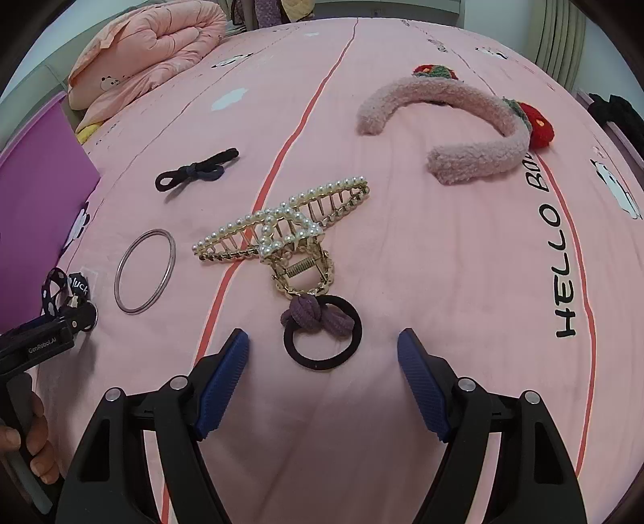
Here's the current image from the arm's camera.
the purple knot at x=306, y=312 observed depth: 11.3 centimeters
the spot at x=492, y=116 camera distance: 17.0 centimeters
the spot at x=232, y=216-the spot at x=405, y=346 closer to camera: the spot at x=405, y=346
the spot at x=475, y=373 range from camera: 9.8 centimeters
